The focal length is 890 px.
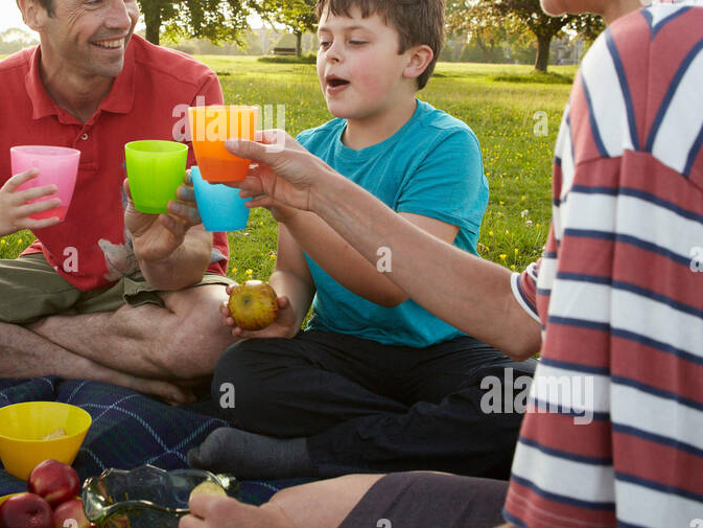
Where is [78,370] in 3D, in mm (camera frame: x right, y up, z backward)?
(-1244, -491, -4016)

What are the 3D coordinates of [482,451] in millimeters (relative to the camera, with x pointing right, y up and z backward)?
(437, -636, -3245)

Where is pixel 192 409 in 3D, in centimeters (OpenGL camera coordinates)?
(-69, -62, -386)

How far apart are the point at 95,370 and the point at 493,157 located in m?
8.06

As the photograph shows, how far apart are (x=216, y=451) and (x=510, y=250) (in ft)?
13.8

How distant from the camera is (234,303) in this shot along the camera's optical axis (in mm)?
3617

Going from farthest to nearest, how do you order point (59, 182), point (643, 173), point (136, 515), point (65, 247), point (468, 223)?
point (65, 247) > point (468, 223) > point (59, 182) > point (136, 515) > point (643, 173)

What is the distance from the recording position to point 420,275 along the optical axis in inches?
94.5

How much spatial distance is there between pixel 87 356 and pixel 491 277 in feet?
7.52

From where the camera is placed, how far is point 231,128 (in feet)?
9.02

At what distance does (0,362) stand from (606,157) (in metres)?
3.41

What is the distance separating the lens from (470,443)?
323cm

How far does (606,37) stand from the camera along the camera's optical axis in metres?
1.42

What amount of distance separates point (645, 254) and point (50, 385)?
3.19 m

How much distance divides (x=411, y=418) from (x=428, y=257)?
1054mm

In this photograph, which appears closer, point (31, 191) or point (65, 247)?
point (31, 191)

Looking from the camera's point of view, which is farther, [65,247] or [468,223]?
[65,247]

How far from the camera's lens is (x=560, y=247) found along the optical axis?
4.70 ft

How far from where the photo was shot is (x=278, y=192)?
9.32 ft

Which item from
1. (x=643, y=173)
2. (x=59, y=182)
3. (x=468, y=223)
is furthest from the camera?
(x=468, y=223)

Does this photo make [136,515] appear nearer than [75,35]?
Yes

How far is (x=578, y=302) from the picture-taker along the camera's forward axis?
4.46 feet

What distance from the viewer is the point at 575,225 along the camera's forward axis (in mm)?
1371
